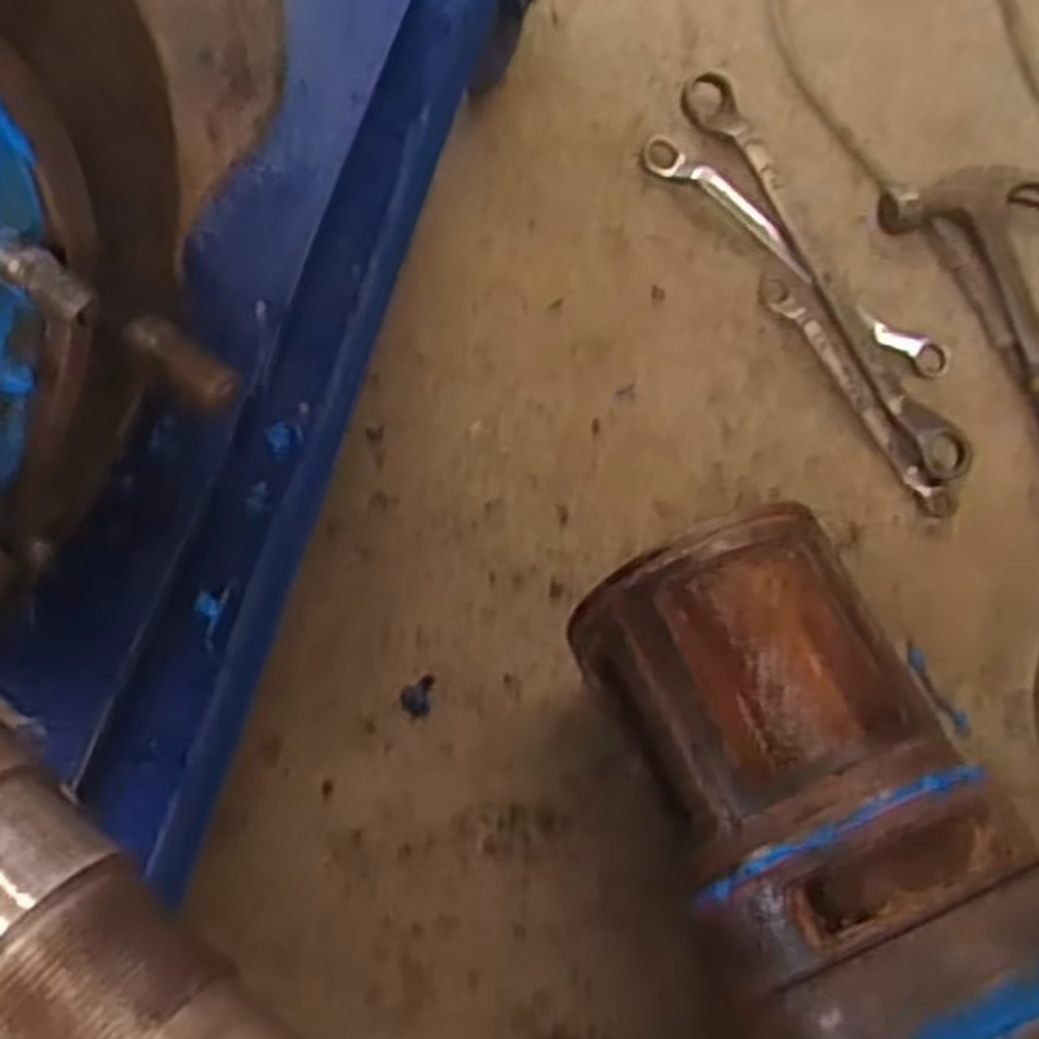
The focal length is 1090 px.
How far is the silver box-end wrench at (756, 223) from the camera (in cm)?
74.1
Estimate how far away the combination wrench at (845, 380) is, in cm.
71.9
